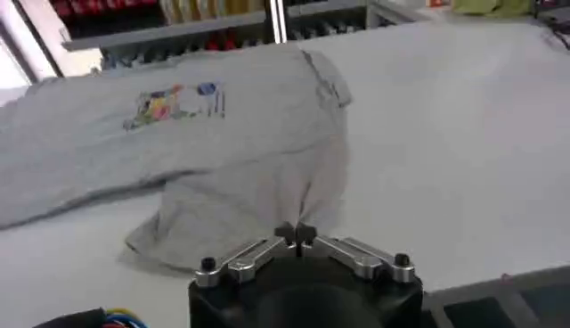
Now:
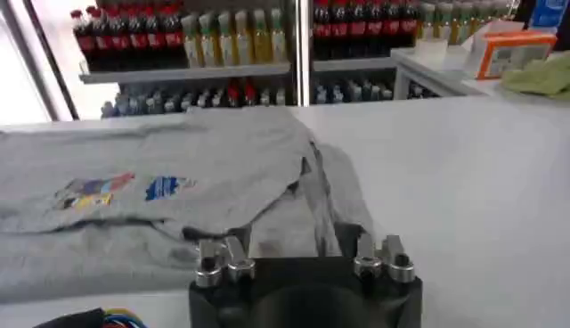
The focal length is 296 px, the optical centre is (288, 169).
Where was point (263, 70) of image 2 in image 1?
[240, 21]
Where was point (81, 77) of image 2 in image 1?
[63, 44]
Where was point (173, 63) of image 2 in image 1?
[152, 22]
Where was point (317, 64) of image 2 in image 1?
[292, 10]
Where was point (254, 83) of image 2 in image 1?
[233, 36]
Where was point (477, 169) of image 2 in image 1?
[404, 76]
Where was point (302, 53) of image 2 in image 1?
[275, 0]
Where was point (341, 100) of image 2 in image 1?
hidden
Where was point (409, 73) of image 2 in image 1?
[376, 9]
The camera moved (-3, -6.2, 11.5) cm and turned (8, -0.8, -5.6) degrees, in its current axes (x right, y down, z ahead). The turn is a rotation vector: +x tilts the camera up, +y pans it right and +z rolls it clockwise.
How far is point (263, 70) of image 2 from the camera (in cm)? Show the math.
Match in image 1: (240, 21)
Lens distortion: small
With the camera's turn undone = (240, 21) rotated by (-8, 0.8, 5.6) degrees = (259, 66)
Shift in x = 259 − 263 = -4 px, too small to triangulate
Estimated depth ≈ 124.5 cm
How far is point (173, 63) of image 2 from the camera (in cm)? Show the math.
Match in image 1: (152, 22)
Lens distortion: small
With the camera's turn undone = (152, 22) rotated by (-8, 0.8, 5.6) degrees = (177, 60)
Shift in x = 177 − 173 = 4 px, too small to triangulate
Estimated depth ≈ 125.8 cm
